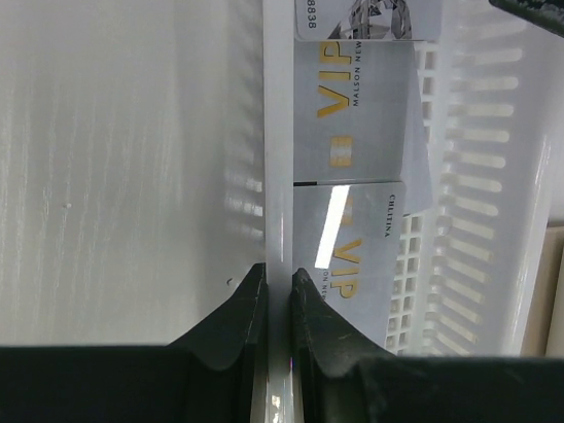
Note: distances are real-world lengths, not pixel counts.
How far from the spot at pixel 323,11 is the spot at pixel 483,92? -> 8.7cm
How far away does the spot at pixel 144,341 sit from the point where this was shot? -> 14.8cm
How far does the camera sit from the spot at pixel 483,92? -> 17.9cm
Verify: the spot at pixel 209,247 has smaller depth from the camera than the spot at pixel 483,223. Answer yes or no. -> yes
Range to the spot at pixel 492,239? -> 18.4cm
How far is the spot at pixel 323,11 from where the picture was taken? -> 13.8cm
